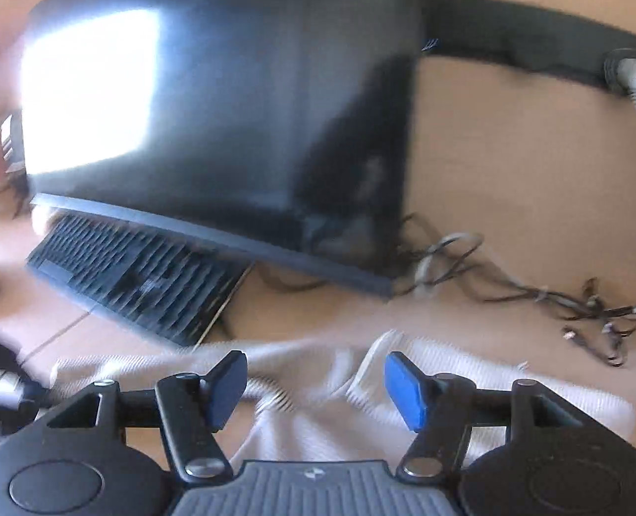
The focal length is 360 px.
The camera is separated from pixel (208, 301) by 39.3 cm.
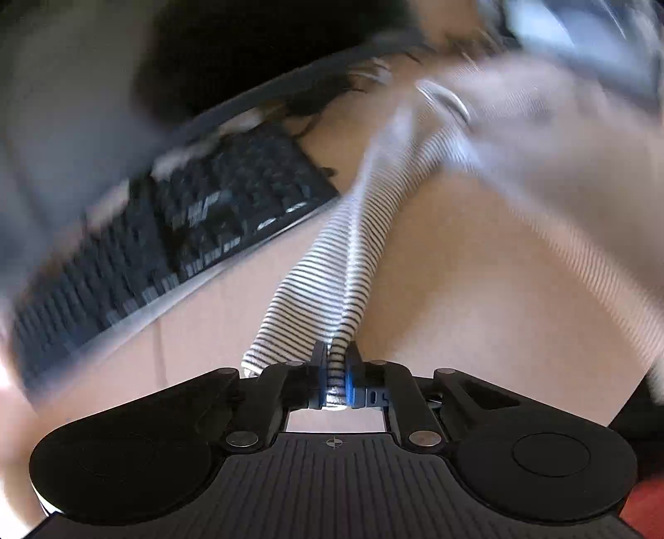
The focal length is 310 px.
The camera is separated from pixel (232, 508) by 4.0 cm.
